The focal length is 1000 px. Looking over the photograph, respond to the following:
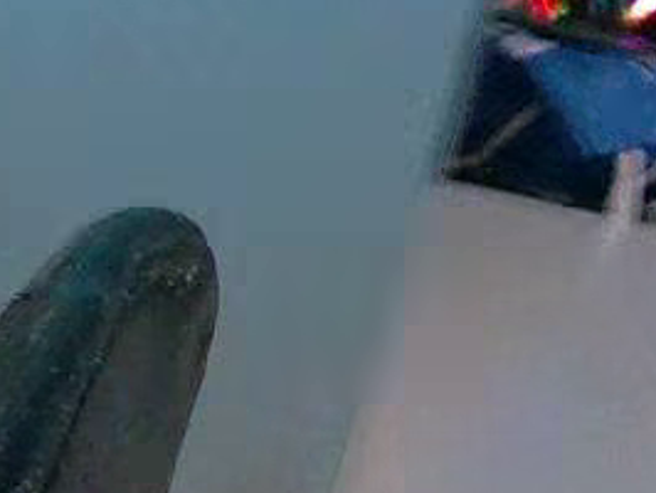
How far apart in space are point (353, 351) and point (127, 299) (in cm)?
13.3

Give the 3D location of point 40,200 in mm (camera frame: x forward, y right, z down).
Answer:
(189, -53, -9)

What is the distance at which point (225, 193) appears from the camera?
193 millimetres

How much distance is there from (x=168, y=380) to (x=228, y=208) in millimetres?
104

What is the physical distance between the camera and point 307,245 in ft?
0.653

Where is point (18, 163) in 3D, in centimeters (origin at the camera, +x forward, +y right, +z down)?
(18.6, -5.6, -1.5)

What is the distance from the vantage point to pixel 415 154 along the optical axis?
19.5cm

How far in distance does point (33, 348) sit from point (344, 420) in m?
0.148

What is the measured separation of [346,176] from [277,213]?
0.015m

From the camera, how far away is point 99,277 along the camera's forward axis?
0.082 metres

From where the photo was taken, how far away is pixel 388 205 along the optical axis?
0.650ft

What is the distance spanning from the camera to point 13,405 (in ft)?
0.221

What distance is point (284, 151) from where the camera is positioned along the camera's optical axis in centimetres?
19.2

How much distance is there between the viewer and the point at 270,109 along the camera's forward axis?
7.41 inches

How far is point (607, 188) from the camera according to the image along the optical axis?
810mm

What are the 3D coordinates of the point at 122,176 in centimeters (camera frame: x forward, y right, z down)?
(18.9, -3.8, -1.3)
